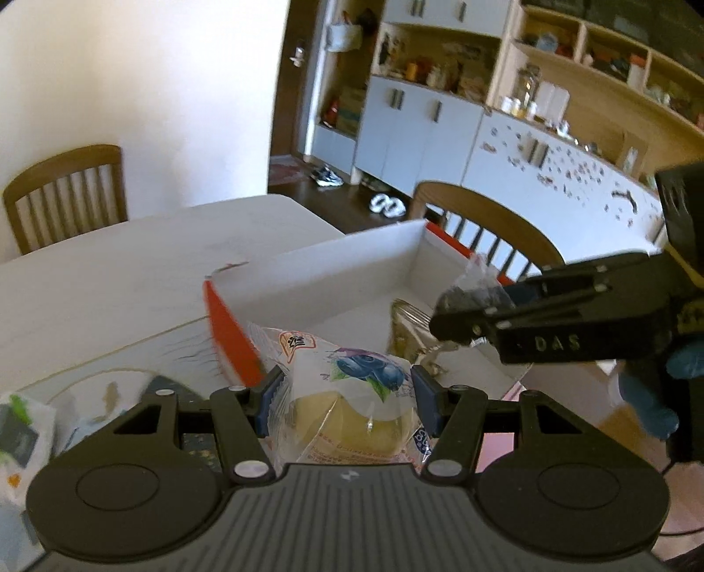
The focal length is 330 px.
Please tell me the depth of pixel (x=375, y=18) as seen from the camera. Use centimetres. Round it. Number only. 217
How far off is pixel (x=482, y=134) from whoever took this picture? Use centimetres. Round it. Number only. 169
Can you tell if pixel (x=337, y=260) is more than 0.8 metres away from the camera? No
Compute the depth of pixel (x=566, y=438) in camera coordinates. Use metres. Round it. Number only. 0.06
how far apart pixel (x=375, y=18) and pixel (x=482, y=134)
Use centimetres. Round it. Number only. 167
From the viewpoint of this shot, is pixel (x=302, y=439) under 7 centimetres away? No
